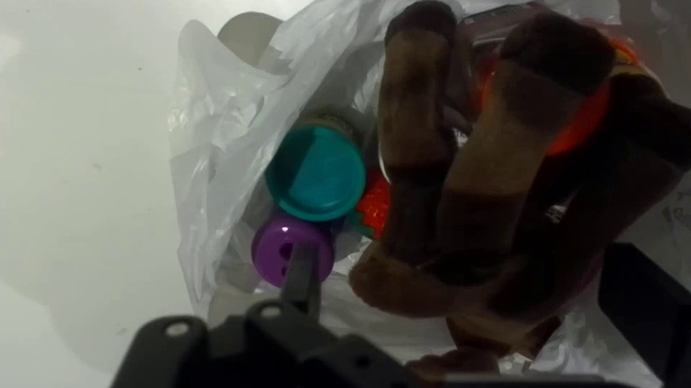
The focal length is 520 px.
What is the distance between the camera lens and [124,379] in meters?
0.095

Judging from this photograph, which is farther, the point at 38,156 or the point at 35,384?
the point at 35,384

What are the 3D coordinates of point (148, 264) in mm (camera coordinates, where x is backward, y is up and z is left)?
(-367, -48, 135)

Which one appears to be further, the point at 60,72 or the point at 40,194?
the point at 40,194

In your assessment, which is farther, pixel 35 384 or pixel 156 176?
pixel 35 384

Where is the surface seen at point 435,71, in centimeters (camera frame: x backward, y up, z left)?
(-16.9, 4.0, -2.9)

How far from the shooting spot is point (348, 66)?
0.904 feet

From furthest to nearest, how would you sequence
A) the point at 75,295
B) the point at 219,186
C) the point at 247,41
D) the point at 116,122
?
the point at 75,295
the point at 116,122
the point at 247,41
the point at 219,186

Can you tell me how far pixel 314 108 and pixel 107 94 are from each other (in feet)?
0.422

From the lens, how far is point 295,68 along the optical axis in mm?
220

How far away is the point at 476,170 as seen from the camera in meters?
0.149

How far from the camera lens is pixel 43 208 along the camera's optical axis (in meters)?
0.356

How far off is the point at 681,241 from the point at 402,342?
0.530ft

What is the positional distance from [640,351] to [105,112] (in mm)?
302

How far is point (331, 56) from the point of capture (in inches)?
8.67

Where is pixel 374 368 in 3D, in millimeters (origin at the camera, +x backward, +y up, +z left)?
(-90, -30, -5)

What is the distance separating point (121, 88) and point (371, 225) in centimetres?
16.8

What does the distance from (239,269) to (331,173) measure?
8.3 centimetres

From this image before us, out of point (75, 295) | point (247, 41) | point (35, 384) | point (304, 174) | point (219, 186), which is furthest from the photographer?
point (35, 384)

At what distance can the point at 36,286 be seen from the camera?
0.388 m

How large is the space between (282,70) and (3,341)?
349 millimetres

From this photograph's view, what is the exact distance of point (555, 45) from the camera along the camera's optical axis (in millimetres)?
130

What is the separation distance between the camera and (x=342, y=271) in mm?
330
